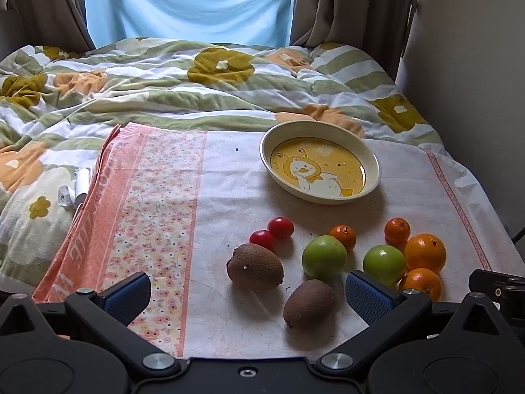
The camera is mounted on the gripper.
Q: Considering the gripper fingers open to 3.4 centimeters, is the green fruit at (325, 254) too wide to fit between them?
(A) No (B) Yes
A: B
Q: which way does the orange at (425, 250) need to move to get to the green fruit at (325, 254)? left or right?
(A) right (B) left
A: B
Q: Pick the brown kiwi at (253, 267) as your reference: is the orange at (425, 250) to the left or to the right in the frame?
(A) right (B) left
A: A
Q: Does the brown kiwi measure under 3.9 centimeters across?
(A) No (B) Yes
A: A
